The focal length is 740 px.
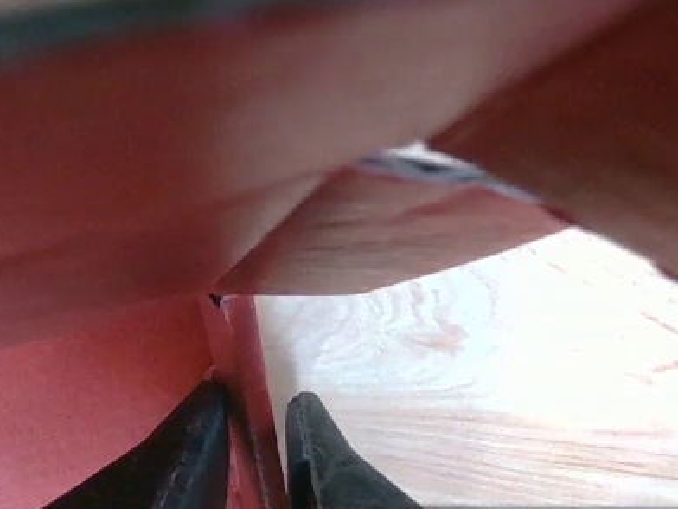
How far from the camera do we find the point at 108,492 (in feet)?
0.282

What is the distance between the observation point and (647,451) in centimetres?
19.1

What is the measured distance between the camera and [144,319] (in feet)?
0.471

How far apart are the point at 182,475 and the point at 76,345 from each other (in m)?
0.059

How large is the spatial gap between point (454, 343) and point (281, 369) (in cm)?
3.9

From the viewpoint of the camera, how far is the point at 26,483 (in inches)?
5.73

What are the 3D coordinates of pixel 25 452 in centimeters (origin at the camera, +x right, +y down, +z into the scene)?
(-6.4, 4.0, 14.4)

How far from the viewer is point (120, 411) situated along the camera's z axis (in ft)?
0.485

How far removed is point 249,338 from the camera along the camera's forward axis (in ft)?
0.459

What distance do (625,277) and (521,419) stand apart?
0.040 meters

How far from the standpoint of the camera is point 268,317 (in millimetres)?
150

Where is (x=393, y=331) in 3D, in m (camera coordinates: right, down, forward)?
(0.011, 0.017, 0.160)

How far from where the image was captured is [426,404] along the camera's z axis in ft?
0.550

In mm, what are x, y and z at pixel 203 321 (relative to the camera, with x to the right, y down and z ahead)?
(-28, 13, 147)

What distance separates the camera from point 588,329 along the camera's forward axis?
175mm
